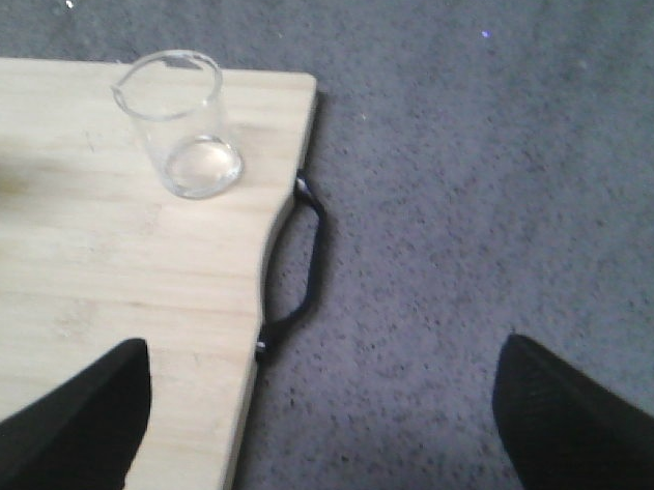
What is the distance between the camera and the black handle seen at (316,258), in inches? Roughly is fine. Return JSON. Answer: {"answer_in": 10}
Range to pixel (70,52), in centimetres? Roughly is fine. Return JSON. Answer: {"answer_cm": 37}
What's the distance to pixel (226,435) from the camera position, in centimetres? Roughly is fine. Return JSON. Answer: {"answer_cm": 20}
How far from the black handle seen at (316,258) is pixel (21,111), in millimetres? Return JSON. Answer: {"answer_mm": 209}
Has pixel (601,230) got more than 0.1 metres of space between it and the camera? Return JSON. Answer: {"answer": true}
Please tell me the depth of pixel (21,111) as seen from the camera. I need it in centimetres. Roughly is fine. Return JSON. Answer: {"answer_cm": 31}
